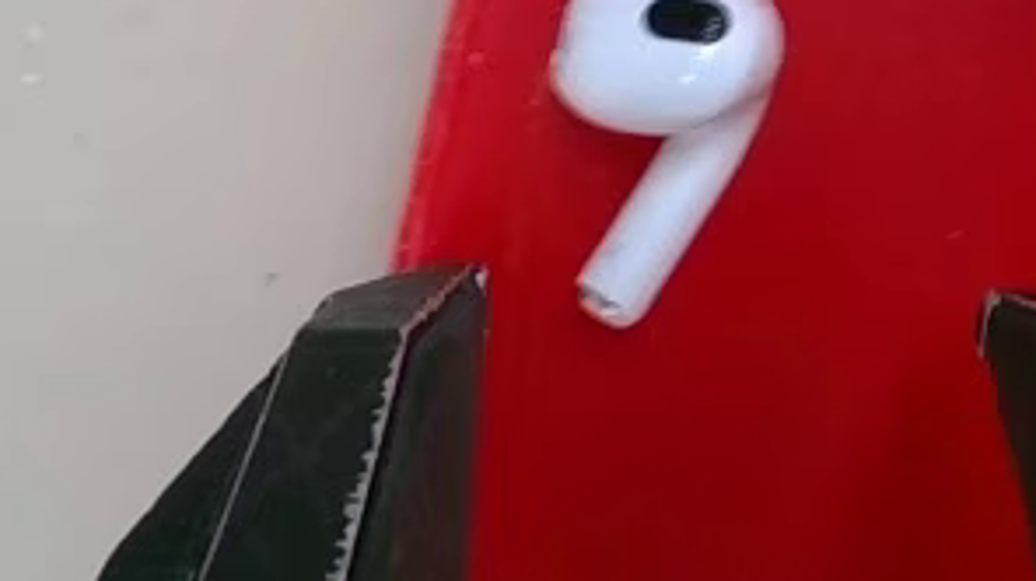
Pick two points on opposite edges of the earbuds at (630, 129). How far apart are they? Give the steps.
True size ≈ 1.6 cm
Opposite edges: (558, 100), (734, 171)
Size in pixels = √((734 - 558)² + (171 - 100)²) = 190 px
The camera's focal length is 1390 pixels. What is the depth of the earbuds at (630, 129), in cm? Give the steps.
Distance from the camera = focal length × true size / size in pixels = 1390 × 1.6 / 190 = 11.7 cm
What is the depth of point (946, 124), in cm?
12.6
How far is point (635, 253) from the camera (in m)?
0.118
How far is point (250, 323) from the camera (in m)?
0.123
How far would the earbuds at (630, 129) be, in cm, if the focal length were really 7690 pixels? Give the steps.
Distance from the camera = focal length × true size / size in pixels = 7690 × 1.6 / 190 = 64.8 cm
